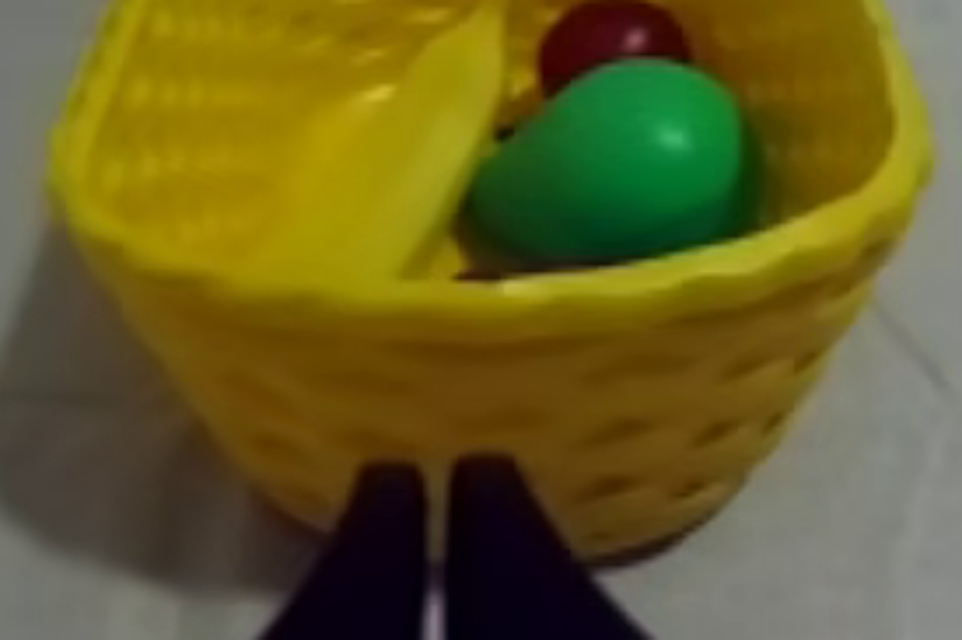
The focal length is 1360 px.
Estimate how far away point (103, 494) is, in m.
0.33
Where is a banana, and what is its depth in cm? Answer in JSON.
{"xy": [383, 152], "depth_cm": 38.6}
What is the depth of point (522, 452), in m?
0.26
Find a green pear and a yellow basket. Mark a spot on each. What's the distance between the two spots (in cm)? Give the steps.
Green pear: pixel (620, 162), depth ≈ 33.9 cm
Yellow basket: pixel (278, 326), depth ≈ 24.4 cm
Offset across the image ≈ 8.3 cm
Depth offset = 33.9 - 24.4 = 9.5 cm
Distance = √(offset across the image² + depth offset²) = √(8.3² + 9.5²) = 12.6 cm
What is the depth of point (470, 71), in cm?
38.7
